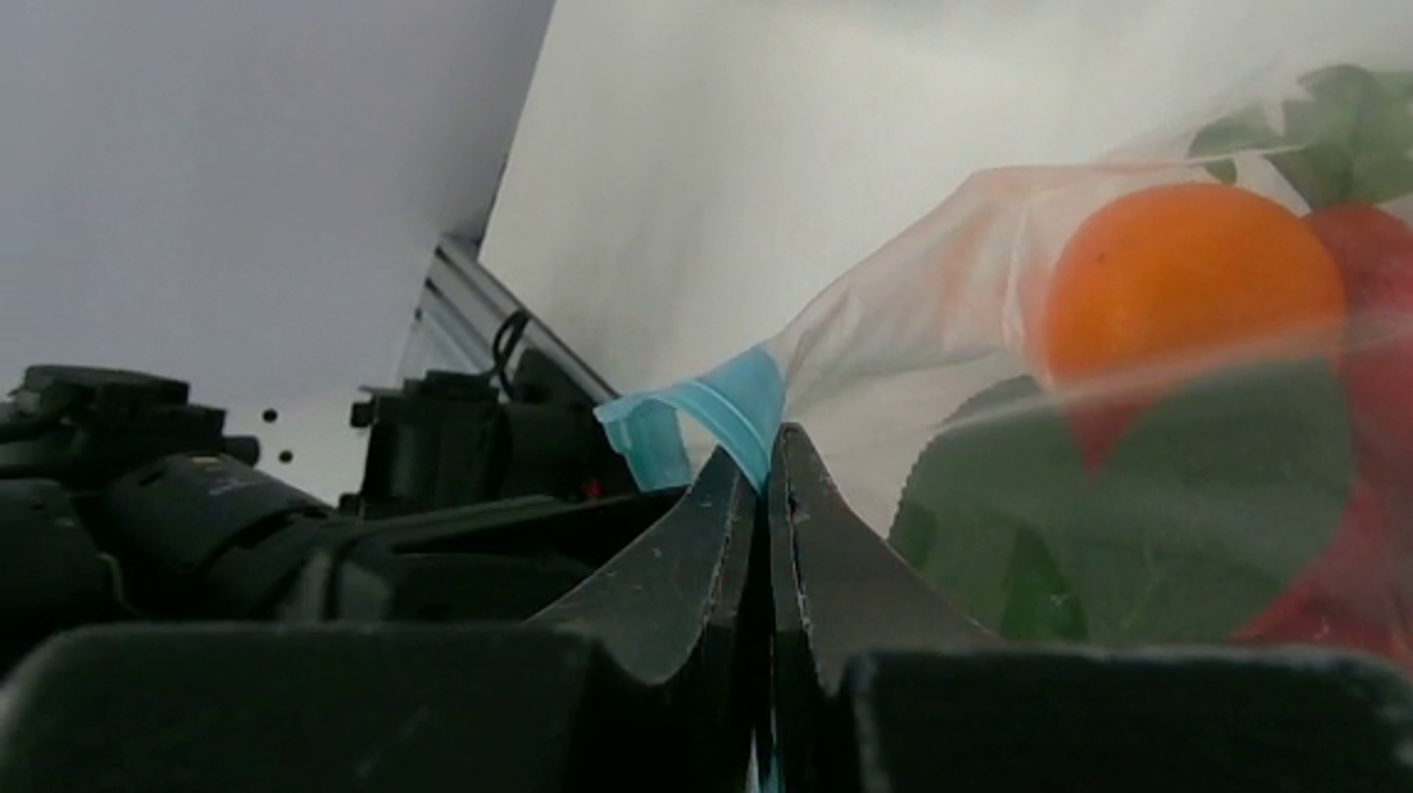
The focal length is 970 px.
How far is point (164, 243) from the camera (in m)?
0.705
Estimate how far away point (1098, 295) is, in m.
0.238
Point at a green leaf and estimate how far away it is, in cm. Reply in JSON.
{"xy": [1221, 495], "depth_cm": 22.3}
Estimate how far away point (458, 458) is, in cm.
52.1
